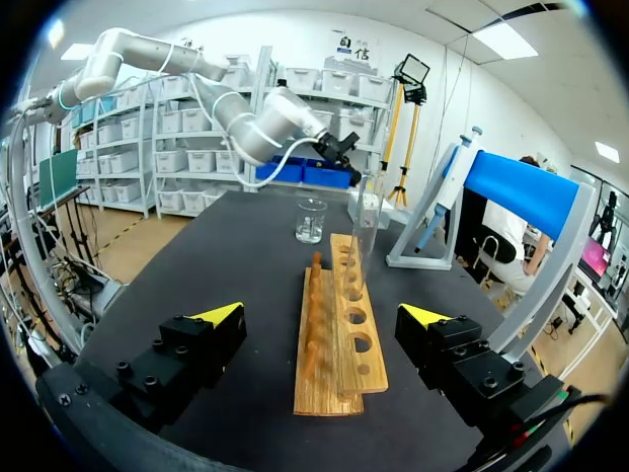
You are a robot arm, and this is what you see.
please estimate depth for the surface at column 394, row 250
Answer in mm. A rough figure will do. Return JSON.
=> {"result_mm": 417}
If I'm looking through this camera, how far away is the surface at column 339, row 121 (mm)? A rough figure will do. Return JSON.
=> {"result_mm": 1640}
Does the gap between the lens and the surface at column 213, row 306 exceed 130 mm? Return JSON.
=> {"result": true}
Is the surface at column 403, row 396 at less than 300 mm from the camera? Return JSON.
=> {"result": true}
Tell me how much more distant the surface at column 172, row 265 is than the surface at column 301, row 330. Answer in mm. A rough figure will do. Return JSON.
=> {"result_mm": 84}
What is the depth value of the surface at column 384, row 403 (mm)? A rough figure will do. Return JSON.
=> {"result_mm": 168}
